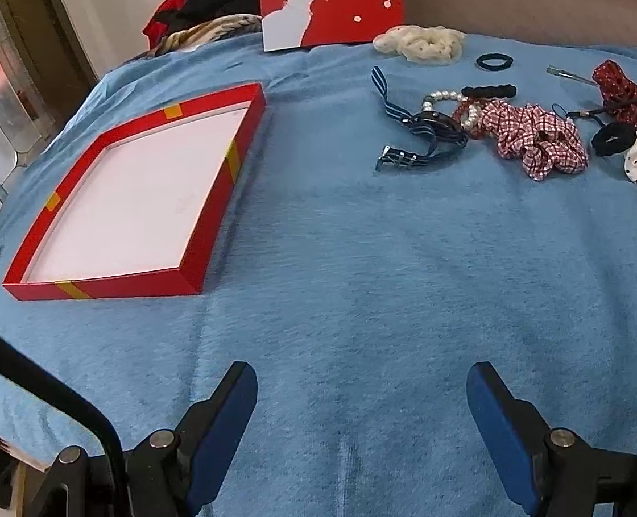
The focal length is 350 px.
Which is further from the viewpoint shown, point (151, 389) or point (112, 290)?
point (112, 290)

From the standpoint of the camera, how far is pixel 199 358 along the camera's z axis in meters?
0.197

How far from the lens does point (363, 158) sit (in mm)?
284

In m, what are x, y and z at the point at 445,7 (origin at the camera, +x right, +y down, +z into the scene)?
(0.209, -0.459, 0.480)

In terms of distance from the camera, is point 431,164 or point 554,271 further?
point 431,164

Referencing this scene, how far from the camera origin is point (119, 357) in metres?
0.209

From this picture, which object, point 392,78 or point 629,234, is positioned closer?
point 629,234

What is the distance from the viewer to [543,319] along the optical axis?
6.46 inches

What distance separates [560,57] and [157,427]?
671 mm

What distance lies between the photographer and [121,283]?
0.735 ft

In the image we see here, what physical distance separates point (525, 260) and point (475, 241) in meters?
0.035

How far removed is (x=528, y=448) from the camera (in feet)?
0.199

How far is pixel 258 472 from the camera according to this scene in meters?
0.152

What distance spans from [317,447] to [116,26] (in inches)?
53.17

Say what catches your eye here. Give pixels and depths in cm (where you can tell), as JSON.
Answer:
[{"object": "striped blue strap", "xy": [418, 128], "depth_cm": 27.7}, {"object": "cream scrunchie", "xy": [416, 42], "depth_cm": 38.9}, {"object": "red checked scrunchie", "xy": [536, 138], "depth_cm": 23.0}, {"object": "pearl bracelet", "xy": [442, 96]}, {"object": "white floor", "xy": [133, 195], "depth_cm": 32.1}]

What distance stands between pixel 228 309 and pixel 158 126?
1.065ft

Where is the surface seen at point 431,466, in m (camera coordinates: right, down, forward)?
(0.050, 0.098, 0.136)

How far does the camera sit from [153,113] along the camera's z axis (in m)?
0.395
